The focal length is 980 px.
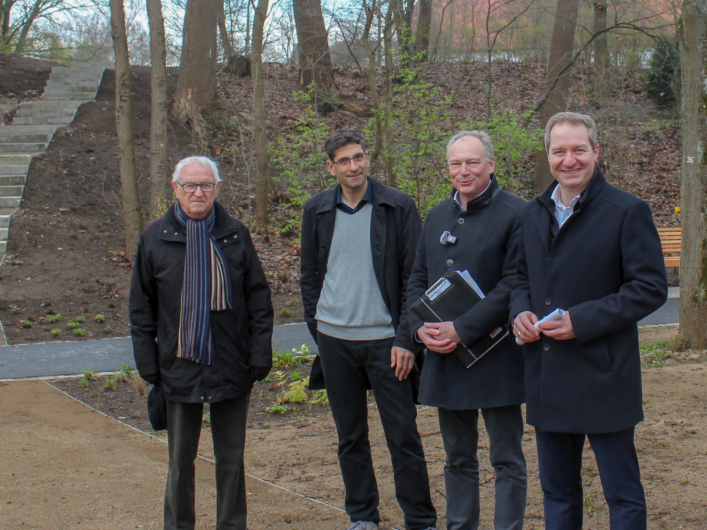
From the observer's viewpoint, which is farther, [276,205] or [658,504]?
[276,205]

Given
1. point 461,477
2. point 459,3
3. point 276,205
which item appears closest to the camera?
point 461,477

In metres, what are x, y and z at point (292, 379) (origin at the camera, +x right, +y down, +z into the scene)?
(-0.45, 0.86, 7.58)

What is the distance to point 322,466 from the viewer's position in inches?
216

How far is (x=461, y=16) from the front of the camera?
23337 mm

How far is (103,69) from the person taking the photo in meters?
21.0

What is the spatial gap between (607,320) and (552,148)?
2.07 feet

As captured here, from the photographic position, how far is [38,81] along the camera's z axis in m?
20.2

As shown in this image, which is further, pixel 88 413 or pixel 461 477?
pixel 88 413

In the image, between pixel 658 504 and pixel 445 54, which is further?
pixel 445 54

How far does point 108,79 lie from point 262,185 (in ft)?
26.6

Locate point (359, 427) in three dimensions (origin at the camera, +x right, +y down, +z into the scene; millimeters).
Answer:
(31, 698, 4296)

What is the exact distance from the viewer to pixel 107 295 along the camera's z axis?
11.0 meters

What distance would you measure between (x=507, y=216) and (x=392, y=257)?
61cm

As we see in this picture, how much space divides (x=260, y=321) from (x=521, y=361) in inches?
47.1

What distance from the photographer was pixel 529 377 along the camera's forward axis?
11.2 ft

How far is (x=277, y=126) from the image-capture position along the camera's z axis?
17639mm

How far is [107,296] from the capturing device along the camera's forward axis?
10.9m

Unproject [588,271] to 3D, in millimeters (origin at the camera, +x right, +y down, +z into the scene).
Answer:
(807, 24, 3299)

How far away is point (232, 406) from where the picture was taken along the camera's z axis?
14.1 ft

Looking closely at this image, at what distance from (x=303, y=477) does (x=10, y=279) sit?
7078mm

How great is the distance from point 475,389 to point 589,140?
3.42ft

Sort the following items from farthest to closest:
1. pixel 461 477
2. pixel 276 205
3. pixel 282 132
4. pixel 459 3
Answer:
pixel 459 3, pixel 282 132, pixel 276 205, pixel 461 477
